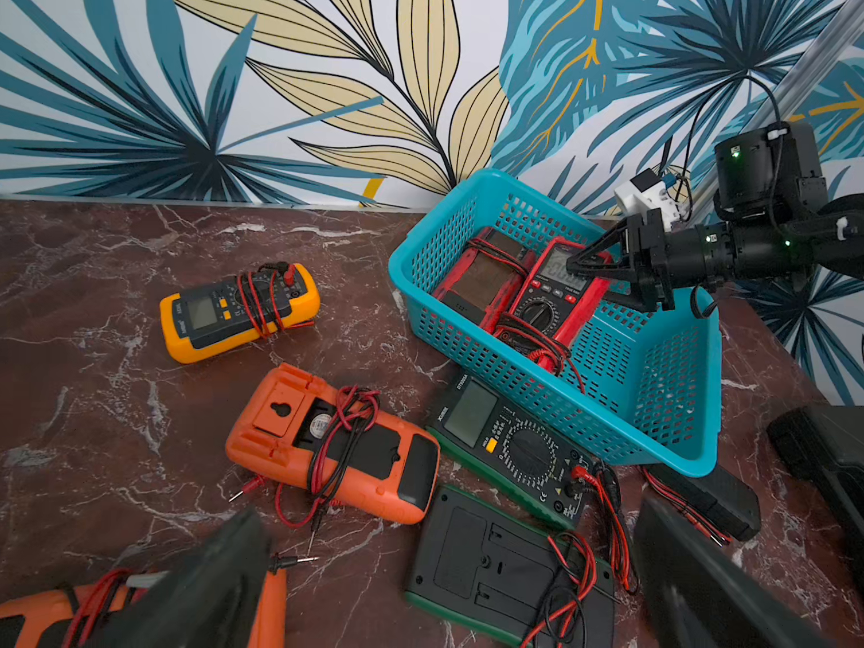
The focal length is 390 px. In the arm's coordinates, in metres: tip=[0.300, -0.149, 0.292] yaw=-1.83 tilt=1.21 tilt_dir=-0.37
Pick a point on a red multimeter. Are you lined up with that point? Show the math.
Red multimeter: at (558, 300)
Spot straight below the gripper: (345, 621)
Error right in the image ~ 0.193 m
Error up in the image ~ 0.285 m
Image right, in the arm's axes = (cos(yaw), sin(yaw)) = (cos(-1.83), sin(-1.83)) = (-0.256, -0.967)
Image up, in the arm's axes = (-sin(yaw), cos(yaw)) = (0.967, -0.256)
Move = error right * image right + error up * image up = 0.193 * (-0.256, -0.967) + 0.285 * (0.967, -0.256) = (0.226, -0.260) m
Goal = tip + move = (0.300, -0.149) + (0.226, -0.260) = (0.526, -0.409) m
Distance to move = sqrt(0.226**2 + (-0.260)**2) = 0.344 m
Lined up (within 0.02 m)? 0.344 >= 0.02, so no
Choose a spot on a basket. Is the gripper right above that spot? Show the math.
Basket: at (645, 414)
Spot straight below the gripper: (345, 621)
Error right in the image ~ 0.312 m
Error up in the image ~ 0.183 m
Image right, in the arm's axes = (cos(yaw), sin(yaw)) = (cos(-1.83), sin(-1.83)) = (-0.256, -0.967)
Image up, in the arm's axes = (-sin(yaw), cos(yaw)) = (0.967, -0.256)
Move = error right * image right + error up * image up = 0.312 * (-0.256, -0.967) + 0.183 * (0.967, -0.256) = (0.097, -0.349) m
Goal = tip + move = (0.300, -0.149) + (0.097, -0.349) = (0.397, -0.498) m
Distance to move = sqrt(0.097**2 + (-0.349)**2) = 0.362 m
Lined up (within 0.02 m)? 0.362 >= 0.02, so no
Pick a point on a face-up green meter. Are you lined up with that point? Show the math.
Face-up green meter: at (489, 434)
Spot straight below the gripper: (345, 621)
Error right in the image ~ 0.116 m
Error up in the image ~ 0.140 m
Image right, in the arm's axes = (cos(yaw), sin(yaw)) = (cos(-1.83), sin(-1.83)) = (-0.256, -0.967)
Image up, in the arm's axes = (-sin(yaw), cos(yaw)) = (0.967, -0.256)
Move = error right * image right + error up * image up = 0.116 * (-0.256, -0.967) + 0.140 * (0.967, -0.256) = (0.106, -0.148) m
Goal = tip + move = (0.300, -0.149) + (0.106, -0.148) = (0.406, -0.297) m
Distance to move = sqrt(0.106**2 + (-0.148)**2) = 0.182 m
Lined up (within 0.02 m)? 0.182 >= 0.02, so no
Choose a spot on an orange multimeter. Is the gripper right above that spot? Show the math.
Orange multimeter: at (218, 316)
Spot straight below the gripper: (345, 621)
Error right in the image ~ -0.164 m
Error up in the image ~ 0.214 m
Image right, in the arm's axes = (cos(yaw), sin(yaw)) = (cos(-1.83), sin(-1.83)) = (-0.256, -0.967)
Image up, in the arm's axes = (-sin(yaw), cos(yaw)) = (0.967, -0.256)
Move = error right * image right + error up * image up = -0.164 * (-0.256, -0.967) + 0.214 * (0.967, -0.256) = (0.249, 0.104) m
Goal = tip + move = (0.300, -0.149) + (0.249, 0.104) = (0.549, -0.045) m
Distance to move = sqrt(0.249**2 + 0.104**2) = 0.270 m
Lined up (within 0.02 m)? 0.270 >= 0.02, so no
